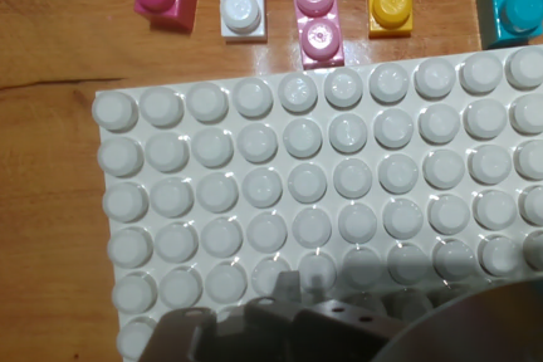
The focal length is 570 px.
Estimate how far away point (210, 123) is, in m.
0.398
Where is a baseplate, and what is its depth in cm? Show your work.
Position in the image: (218, 285)
Opposite edges: (363, 66), (390, 292)
Size in pixels = sqrt((390 - 363)^2 + (292 - 66)^2) = 228 px
True size: about 15.8 cm
Distance = focal length * true size / size in pixels = 570 * 15.8 / 228 = 39.5 cm
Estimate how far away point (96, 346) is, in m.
0.426
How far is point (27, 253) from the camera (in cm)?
42.7
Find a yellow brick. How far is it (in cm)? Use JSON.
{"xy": [387, 11], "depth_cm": 38.8}
